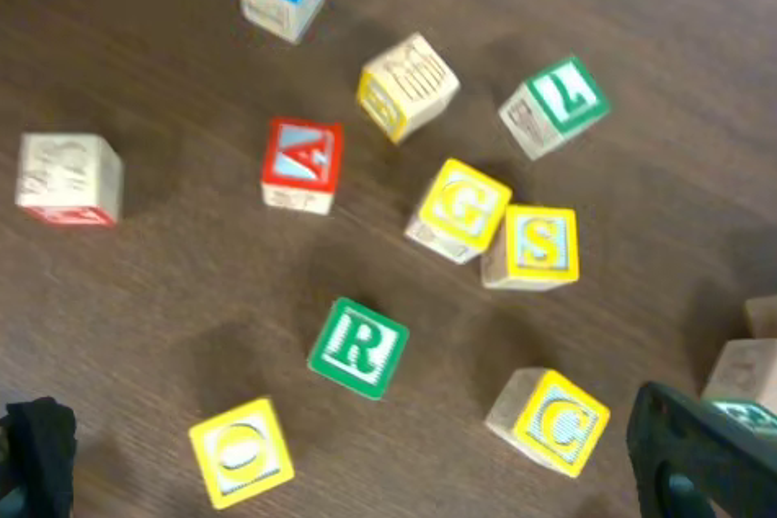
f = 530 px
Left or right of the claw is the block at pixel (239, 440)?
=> Left.
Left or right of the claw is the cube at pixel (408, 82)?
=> Right.
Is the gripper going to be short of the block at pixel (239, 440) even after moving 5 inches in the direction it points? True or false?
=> False.
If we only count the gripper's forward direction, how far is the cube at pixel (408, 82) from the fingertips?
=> ~16.7 centimetres.
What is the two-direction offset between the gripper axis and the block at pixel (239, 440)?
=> 3.4 centimetres left, then 7.9 centimetres down.
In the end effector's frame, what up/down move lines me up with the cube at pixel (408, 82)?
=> 3.1 centimetres up.
